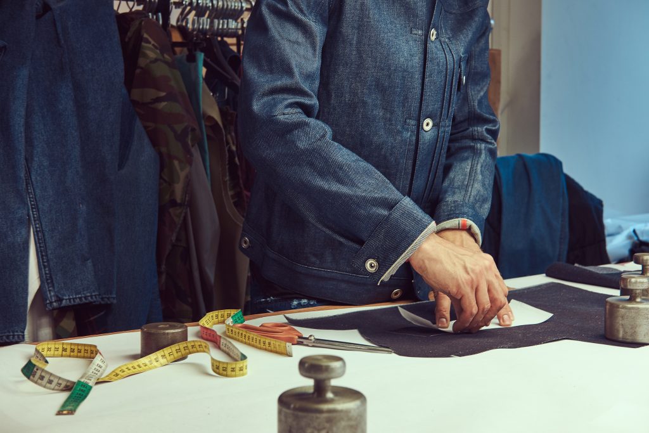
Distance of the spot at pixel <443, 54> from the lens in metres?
1.67 meters
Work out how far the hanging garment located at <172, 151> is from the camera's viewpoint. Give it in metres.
2.10 meters
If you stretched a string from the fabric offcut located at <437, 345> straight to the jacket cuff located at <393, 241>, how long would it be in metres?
0.17 meters
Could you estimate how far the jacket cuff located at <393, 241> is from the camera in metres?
1.46 meters
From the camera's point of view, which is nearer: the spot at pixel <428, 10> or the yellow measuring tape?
The yellow measuring tape
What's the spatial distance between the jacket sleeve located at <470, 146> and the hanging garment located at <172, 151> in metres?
0.61 meters
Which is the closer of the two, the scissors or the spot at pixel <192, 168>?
The scissors
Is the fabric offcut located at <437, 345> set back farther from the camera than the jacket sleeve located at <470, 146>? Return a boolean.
False
